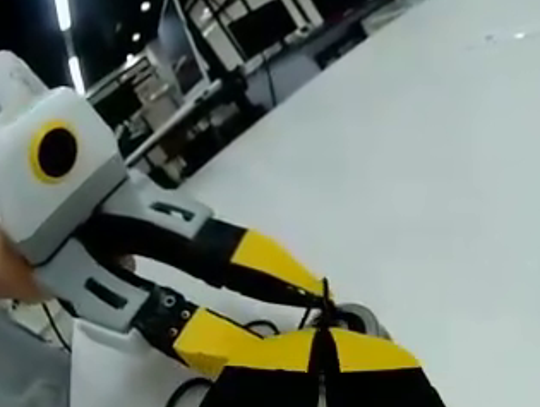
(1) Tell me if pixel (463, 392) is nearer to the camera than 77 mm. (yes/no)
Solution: No.
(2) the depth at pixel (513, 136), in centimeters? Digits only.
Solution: 19.2
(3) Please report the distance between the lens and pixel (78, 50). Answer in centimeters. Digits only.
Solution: 382.3
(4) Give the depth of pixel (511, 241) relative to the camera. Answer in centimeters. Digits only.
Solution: 13.9
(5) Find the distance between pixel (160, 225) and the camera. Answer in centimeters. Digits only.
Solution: 16.9
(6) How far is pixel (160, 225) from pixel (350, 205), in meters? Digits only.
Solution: 0.141
